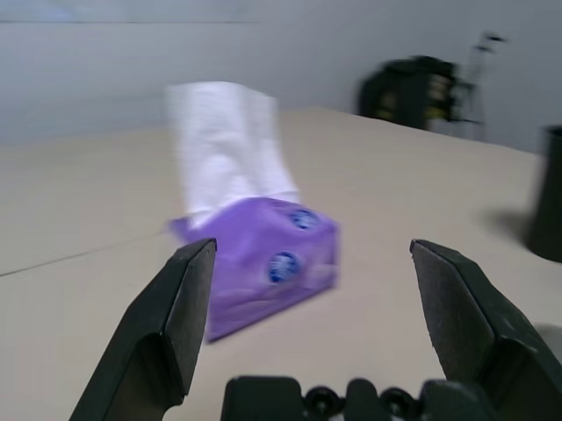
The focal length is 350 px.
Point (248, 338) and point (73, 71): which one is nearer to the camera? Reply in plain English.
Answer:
Between point (248, 338) and point (73, 71), the one more in the foreground is point (248, 338).
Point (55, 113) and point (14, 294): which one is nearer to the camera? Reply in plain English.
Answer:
Between point (55, 113) and point (14, 294), the one more in the foreground is point (14, 294).
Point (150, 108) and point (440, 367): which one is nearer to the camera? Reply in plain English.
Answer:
Between point (150, 108) and point (440, 367), the one more in the foreground is point (440, 367).
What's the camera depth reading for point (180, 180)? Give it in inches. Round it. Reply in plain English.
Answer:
The depth at point (180, 180) is 22 inches.
